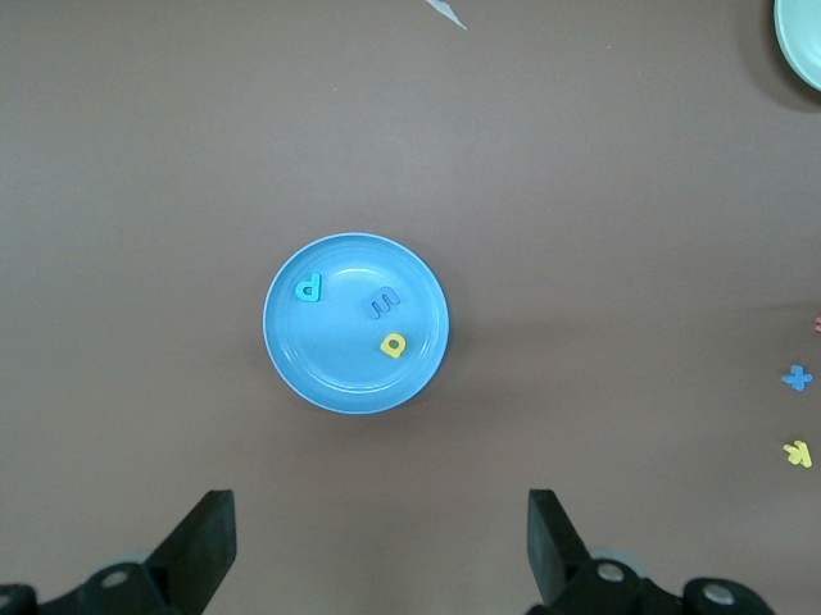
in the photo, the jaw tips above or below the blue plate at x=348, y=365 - below
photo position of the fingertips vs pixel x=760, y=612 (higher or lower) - higher
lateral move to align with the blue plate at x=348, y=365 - 64 mm left
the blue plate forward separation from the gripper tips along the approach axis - 391 mm
